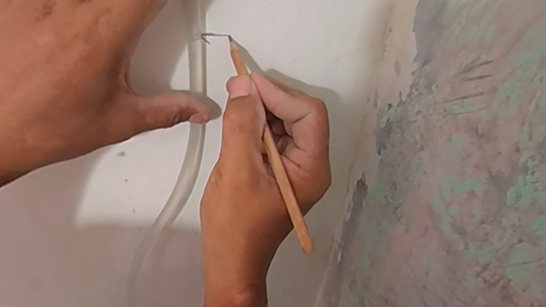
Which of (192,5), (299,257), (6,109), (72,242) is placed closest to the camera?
(6,109)

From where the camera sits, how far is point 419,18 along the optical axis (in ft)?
0.826

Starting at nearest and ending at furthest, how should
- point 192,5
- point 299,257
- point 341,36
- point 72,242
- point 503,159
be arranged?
point 503,159
point 192,5
point 341,36
point 72,242
point 299,257

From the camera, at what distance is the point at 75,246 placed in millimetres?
354

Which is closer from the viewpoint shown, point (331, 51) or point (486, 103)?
point (486, 103)

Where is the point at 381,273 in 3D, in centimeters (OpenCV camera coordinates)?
(10.4, 11.5, 35.8)

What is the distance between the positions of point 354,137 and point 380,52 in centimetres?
8.6

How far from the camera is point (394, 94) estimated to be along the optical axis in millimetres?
291

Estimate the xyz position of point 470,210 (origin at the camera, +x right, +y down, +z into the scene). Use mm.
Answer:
(123, 36, 233)

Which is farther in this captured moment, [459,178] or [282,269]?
[282,269]

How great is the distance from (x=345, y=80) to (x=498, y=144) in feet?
0.428

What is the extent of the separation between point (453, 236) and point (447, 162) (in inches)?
2.00

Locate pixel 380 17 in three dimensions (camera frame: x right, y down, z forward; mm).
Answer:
(80, -101, 277)

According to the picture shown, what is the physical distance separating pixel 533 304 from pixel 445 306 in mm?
78

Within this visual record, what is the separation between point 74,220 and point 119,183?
0.193 ft

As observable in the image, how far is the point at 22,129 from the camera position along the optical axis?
0.605 ft

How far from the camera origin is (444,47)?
0.234 meters

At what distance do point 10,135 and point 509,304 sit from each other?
28.3 cm

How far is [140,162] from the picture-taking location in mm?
306

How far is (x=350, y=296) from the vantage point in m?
0.437

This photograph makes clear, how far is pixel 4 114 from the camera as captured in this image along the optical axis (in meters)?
0.180

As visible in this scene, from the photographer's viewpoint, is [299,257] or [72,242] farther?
[299,257]

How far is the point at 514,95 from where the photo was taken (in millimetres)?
192
